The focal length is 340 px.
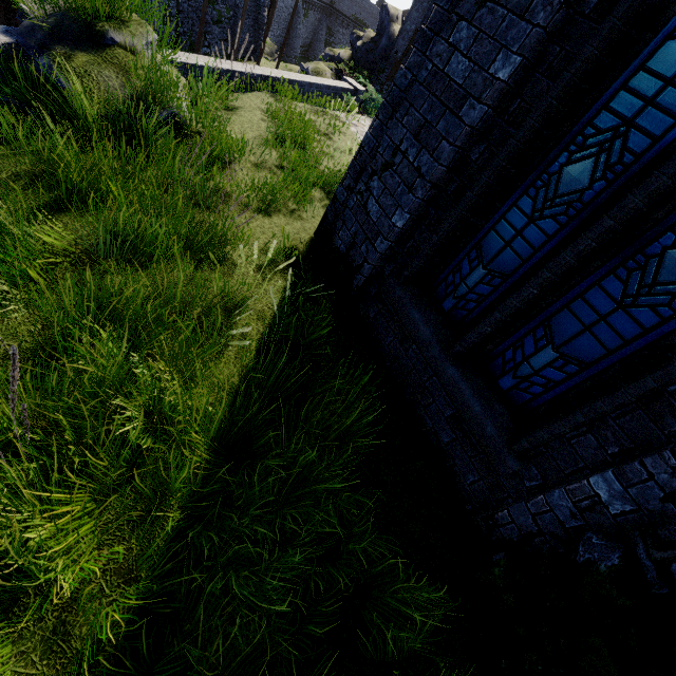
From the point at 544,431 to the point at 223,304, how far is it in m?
3.29

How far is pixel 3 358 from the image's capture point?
8.54 feet

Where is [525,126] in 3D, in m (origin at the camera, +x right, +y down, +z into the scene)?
(1.53, -1.72, 2.75)

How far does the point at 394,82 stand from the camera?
3955 mm

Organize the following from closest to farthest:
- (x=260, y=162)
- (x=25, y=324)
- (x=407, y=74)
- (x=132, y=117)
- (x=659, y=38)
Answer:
(x=659, y=38), (x=25, y=324), (x=407, y=74), (x=132, y=117), (x=260, y=162)

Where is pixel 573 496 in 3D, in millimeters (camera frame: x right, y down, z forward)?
(1765, 1194, 2539)

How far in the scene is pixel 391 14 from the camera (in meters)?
23.2

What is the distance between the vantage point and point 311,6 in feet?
133

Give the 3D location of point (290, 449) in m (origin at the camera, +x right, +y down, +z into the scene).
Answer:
(-0.39, 0.92, 2.78)

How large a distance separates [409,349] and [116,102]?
4.92 meters

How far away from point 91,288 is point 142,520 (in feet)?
6.25

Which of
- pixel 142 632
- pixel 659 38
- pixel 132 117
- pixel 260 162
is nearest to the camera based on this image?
pixel 142 632

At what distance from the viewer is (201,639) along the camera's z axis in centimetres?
204

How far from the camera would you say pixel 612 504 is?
235 cm

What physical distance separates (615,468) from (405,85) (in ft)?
13.8

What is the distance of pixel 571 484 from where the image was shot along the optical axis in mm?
2594

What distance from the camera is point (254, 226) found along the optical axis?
4930 mm

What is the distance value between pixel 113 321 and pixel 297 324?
6.04ft

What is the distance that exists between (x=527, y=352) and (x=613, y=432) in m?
0.86

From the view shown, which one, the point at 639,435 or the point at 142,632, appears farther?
the point at 639,435

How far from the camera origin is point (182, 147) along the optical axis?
15.9 feet

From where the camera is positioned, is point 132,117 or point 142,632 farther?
point 132,117
